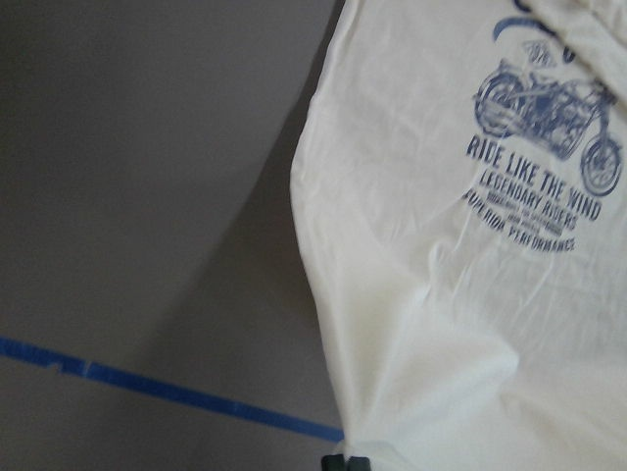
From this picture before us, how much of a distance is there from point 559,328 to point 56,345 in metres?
0.390

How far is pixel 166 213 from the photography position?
0.920ft

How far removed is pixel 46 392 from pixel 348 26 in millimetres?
298

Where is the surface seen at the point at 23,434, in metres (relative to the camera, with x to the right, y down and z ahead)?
(-0.172, 0.116, 0.267)

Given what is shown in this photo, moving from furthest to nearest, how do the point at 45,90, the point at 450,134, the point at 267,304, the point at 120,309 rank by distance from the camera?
the point at 450,134
the point at 267,304
the point at 120,309
the point at 45,90

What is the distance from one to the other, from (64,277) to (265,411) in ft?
0.515

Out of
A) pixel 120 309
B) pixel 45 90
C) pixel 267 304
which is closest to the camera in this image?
pixel 45 90

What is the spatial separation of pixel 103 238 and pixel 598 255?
403 millimetres

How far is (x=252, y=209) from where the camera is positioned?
11.72 inches

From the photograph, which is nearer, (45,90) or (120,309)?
(45,90)

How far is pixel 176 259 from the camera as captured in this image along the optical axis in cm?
28.6

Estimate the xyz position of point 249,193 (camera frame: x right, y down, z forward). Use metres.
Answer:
(-0.042, -0.029, 0.296)

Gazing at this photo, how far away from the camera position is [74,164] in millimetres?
260

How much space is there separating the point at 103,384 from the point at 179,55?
20.5cm

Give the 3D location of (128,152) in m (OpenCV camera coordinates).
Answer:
(-0.109, -0.051, 0.269)

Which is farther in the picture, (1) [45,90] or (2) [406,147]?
(2) [406,147]

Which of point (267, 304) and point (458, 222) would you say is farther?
point (458, 222)

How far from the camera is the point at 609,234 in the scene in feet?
1.344

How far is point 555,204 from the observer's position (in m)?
0.380

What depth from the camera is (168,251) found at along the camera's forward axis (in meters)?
0.283

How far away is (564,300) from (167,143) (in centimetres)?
34.9

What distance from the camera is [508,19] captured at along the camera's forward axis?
1.134 feet

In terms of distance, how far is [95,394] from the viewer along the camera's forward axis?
279 millimetres
